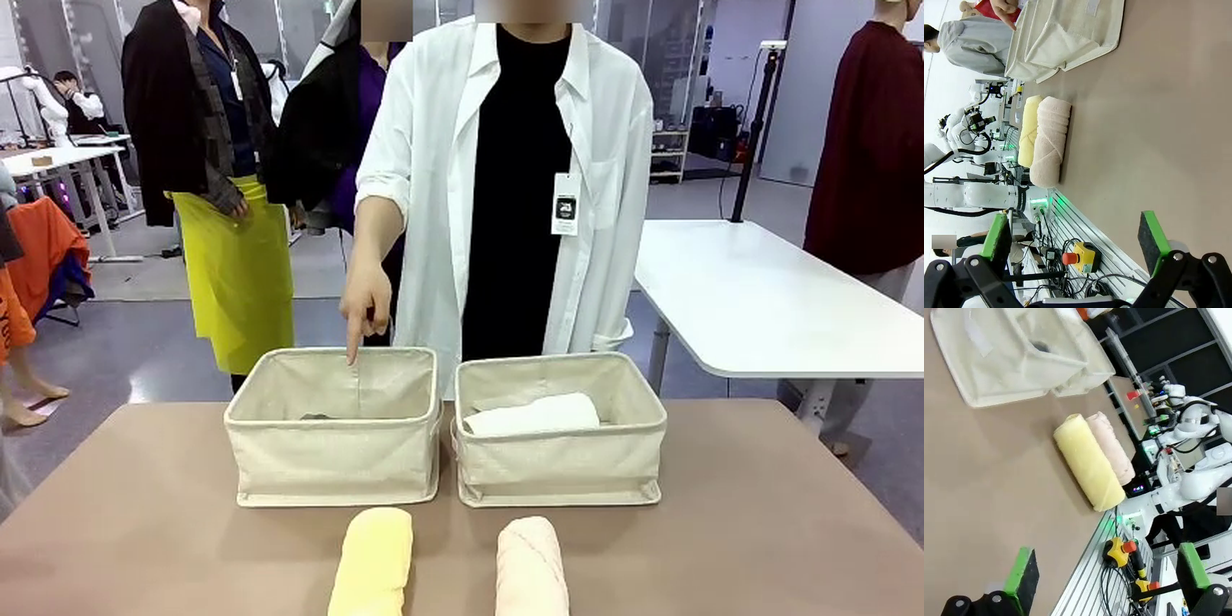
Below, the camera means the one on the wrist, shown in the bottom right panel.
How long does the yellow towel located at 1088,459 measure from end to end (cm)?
21.2 centimetres
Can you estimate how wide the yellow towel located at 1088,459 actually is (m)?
0.081 metres
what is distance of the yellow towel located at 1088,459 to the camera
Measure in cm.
52.9 centimetres
